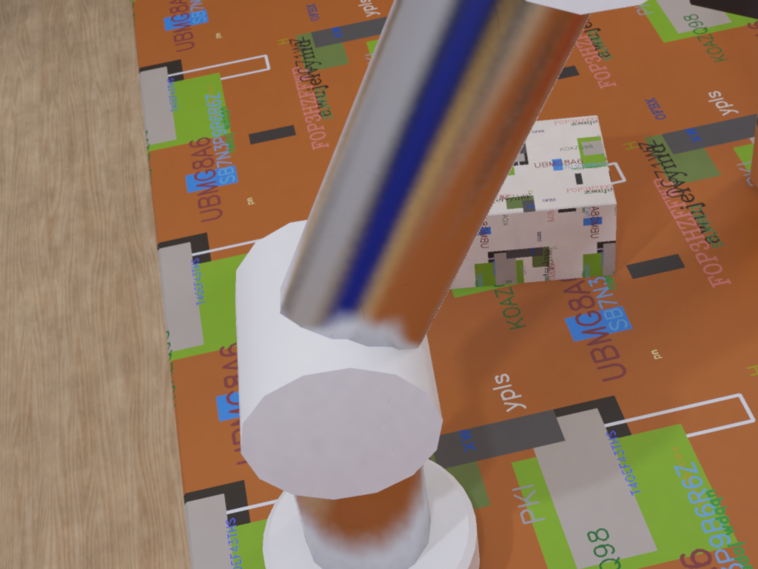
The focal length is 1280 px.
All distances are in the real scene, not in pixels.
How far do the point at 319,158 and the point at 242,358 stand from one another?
0.425 meters

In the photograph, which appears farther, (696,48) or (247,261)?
(696,48)

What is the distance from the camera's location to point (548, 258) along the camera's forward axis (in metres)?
0.831

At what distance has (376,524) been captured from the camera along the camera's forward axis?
0.622 m

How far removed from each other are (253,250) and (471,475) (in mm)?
224

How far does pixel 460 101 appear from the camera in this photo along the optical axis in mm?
453

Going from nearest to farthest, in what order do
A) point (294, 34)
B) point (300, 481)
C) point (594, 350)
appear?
point (300, 481), point (594, 350), point (294, 34)

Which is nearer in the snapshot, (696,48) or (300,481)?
(300,481)

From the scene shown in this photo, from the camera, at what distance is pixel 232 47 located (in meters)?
1.086

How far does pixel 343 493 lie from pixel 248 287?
0.103 m

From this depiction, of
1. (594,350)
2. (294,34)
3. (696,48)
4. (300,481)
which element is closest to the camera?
(300,481)

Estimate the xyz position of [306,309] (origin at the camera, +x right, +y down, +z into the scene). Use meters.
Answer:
(-0.031, 0.010, 0.534)

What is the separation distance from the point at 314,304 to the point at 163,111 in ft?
1.784

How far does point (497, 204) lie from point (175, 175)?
283mm

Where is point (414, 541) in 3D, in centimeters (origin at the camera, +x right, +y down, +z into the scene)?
(1.8, 13.1, 65.2)

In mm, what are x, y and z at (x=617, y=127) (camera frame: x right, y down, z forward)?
(178, -117, 952)

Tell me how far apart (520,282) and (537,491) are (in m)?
0.168

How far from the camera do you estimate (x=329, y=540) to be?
635mm

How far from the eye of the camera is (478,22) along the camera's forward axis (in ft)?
1.421

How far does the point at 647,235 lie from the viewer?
86.7 centimetres

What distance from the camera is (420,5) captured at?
446 mm

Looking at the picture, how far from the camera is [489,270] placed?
0.838m

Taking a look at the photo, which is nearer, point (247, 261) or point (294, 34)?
point (247, 261)
